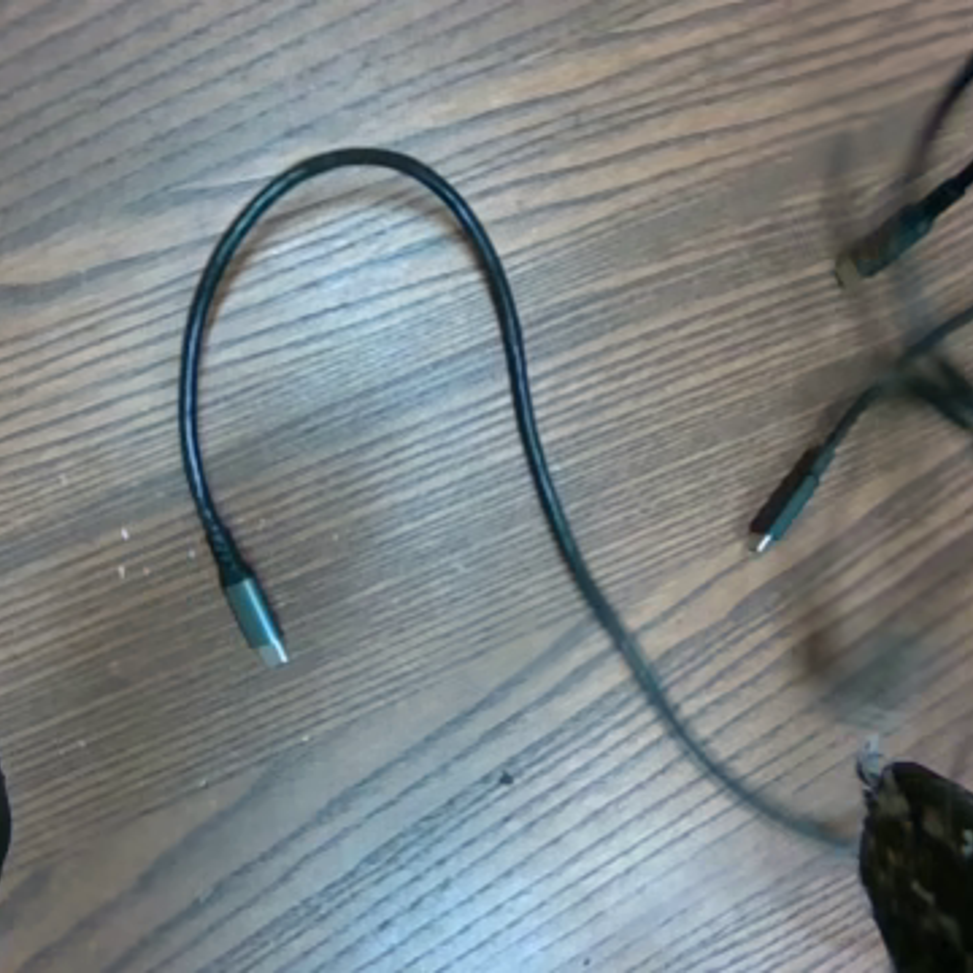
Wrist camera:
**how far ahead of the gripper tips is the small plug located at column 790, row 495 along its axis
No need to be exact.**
Roughly 7 inches

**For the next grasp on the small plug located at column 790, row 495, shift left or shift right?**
Right

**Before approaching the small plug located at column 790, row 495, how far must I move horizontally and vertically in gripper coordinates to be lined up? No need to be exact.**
Right 4 inches; down 2 inches

